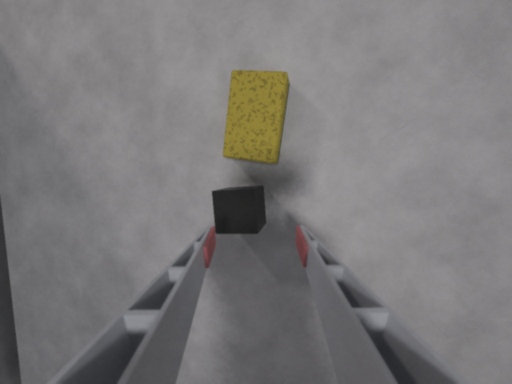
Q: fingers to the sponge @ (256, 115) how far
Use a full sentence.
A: From the fingertips, the distance to the sponge @ (256, 115) comes to 140 millimeters.
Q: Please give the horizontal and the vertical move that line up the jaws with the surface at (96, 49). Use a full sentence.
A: Before approaching the surface at (96, 49), the arm must first move 230 millimeters to the left and 175 millimeters up.
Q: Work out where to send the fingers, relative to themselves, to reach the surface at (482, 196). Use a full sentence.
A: The three-part move needed to put the fingertips on the surface at (482, 196) is 232 millimeters to the right, 3 millimeters up and 69 millimeters forward.
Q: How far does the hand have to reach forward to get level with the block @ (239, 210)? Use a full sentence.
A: The approach-axis offset between the TCP and the block @ (239, 210) is 76 millimeters.
